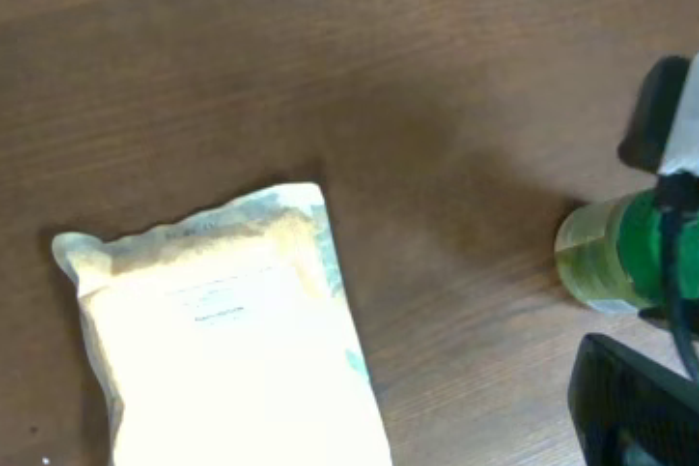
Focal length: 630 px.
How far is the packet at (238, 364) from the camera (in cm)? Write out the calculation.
Real size ≈ 13.3 cm
Edge pixels: (107, 394), (356, 337)
Size in the image = √((356 - 107)² + (394 - 337)²) = 255 px
Distance from the camera = focal length × real size / size in the image = 630 × 13.3 / 255 = 32.9 cm
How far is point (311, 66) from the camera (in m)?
0.396
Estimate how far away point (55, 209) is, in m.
0.349
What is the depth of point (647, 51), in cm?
44.0
